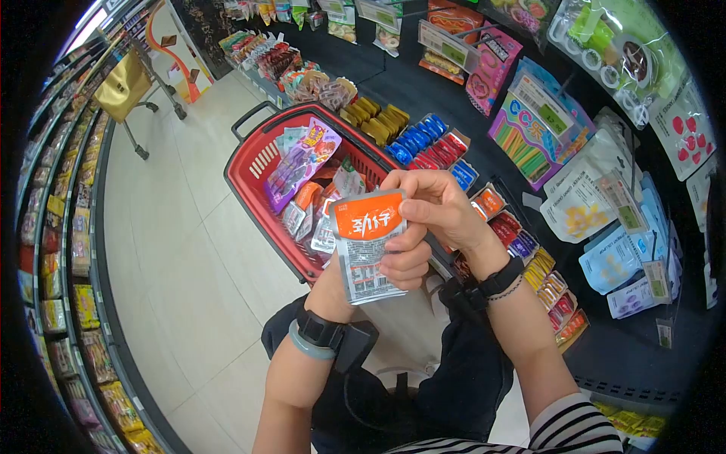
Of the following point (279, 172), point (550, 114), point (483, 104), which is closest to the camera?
point (550, 114)

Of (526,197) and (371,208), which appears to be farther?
(526,197)

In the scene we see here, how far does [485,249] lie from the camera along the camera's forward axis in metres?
0.243

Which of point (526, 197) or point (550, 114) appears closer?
point (550, 114)

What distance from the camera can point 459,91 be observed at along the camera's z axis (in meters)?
0.726

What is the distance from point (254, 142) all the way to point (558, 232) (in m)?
0.757

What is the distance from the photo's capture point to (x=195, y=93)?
3.316ft

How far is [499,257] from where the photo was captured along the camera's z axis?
9.54 inches

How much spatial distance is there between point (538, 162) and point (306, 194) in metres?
0.531

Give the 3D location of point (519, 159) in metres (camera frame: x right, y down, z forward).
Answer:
(0.323, -0.147, 0.418)

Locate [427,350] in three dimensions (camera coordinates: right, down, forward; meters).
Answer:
(0.198, 0.437, 0.726)

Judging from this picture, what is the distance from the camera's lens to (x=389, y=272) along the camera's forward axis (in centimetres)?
23.0

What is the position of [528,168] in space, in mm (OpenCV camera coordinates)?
(340, -128, 409)

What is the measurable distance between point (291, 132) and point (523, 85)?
0.598 m

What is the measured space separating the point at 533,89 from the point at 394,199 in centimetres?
22.0

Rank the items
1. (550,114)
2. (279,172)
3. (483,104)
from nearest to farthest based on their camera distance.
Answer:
(550,114) < (483,104) < (279,172)

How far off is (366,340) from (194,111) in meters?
1.636

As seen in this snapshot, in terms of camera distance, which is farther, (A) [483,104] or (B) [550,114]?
(A) [483,104]

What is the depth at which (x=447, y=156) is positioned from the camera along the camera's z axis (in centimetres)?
58.0

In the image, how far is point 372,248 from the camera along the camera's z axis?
0.220 metres

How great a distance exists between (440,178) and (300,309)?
0.753 ft

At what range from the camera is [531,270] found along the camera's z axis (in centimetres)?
49.0

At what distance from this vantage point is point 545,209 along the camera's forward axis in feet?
1.185
